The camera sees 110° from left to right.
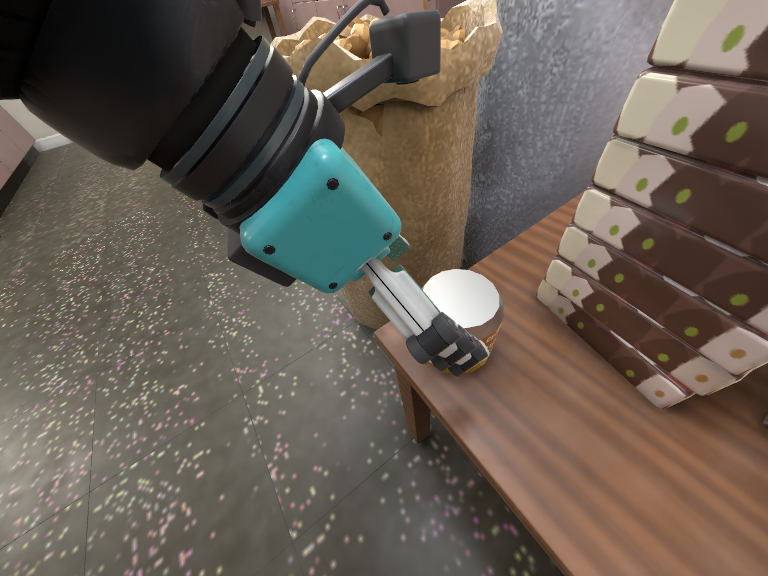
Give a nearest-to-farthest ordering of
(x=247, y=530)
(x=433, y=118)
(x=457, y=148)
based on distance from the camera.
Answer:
1. (x=433, y=118)
2. (x=457, y=148)
3. (x=247, y=530)

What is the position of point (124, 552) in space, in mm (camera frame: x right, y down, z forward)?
(-572, 583, 597)

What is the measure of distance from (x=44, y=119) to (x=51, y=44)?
24 millimetres

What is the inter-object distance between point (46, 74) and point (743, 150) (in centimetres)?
30.1

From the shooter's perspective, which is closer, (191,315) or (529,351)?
(529,351)

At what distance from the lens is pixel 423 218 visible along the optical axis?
525 millimetres

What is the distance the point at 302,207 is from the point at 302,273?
30 mm

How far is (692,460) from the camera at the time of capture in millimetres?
229

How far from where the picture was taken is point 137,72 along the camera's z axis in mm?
70

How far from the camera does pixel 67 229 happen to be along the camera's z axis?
1.611m

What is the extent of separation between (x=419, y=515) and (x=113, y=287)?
150.4 cm

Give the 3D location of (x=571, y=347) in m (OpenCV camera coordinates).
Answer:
(0.212, 0.067, 0.306)

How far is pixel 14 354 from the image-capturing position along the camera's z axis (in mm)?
1016

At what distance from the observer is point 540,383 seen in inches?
11.20

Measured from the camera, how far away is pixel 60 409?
2.768 ft

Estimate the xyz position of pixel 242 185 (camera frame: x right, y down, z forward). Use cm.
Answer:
(-4.9, -3.5, 9.3)

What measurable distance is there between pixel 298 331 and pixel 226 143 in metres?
0.900

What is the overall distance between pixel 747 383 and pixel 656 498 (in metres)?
0.160

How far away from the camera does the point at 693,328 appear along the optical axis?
0.670ft

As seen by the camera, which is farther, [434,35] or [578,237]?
[578,237]

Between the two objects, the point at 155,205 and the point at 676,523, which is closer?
the point at 676,523

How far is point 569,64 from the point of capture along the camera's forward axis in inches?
17.93

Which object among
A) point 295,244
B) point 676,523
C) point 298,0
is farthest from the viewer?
point 298,0
